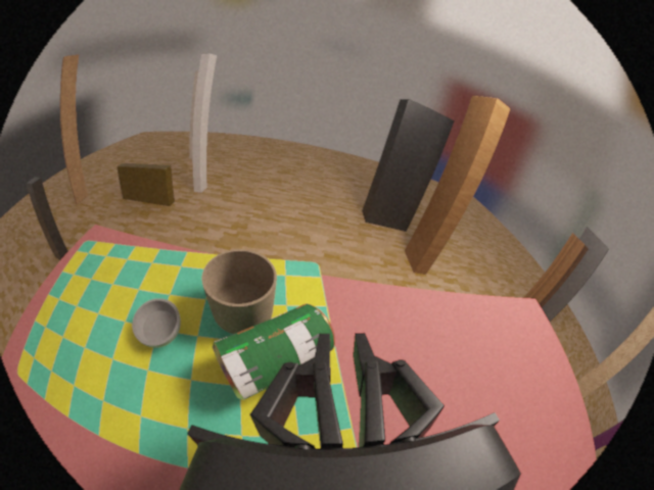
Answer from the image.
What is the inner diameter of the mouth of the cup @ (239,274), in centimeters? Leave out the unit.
8.4
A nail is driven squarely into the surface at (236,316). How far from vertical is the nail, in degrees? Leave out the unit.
89
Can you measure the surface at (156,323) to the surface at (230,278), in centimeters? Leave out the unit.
12.7
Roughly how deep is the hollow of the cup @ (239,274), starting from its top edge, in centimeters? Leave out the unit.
6.3
